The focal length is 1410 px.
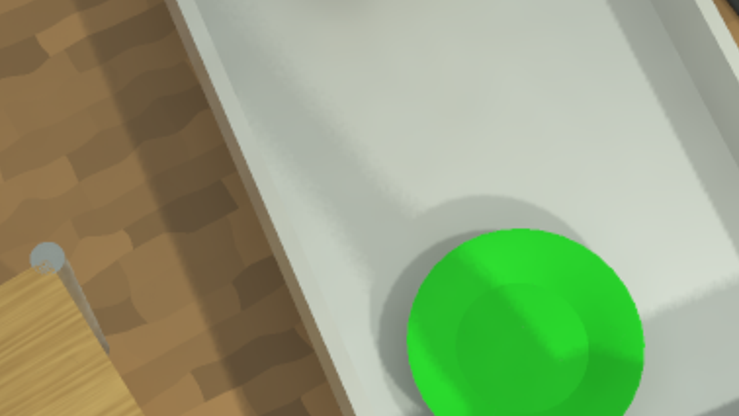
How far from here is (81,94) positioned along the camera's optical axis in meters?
1.17

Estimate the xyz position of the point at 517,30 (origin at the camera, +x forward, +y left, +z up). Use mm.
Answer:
(1213, -126, 151)

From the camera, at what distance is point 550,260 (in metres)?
1.13

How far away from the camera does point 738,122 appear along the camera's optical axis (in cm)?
115.6

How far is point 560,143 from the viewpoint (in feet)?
3.88

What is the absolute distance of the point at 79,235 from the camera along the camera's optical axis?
113.1 cm

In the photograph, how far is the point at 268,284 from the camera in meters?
1.13

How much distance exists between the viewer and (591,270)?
112.9 centimetres

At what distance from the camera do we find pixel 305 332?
111.7 centimetres

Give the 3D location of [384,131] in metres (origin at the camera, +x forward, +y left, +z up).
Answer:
(1.175, -0.012, 0.063)

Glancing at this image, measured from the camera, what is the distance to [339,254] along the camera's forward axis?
1137mm
